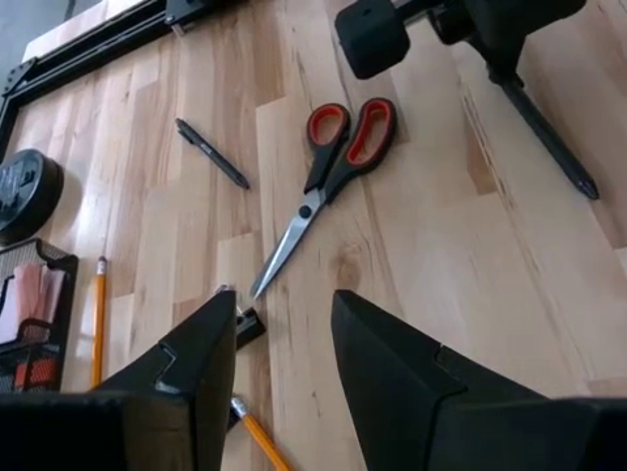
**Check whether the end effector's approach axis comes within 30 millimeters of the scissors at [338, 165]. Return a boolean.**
false

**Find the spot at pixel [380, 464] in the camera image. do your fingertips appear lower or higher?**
higher

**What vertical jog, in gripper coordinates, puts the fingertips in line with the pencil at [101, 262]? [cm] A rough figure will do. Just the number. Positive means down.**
11

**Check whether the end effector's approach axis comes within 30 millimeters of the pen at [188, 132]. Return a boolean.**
false

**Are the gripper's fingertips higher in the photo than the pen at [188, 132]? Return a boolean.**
false

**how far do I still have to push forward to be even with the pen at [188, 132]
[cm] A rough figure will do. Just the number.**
36

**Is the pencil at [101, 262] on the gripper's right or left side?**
left

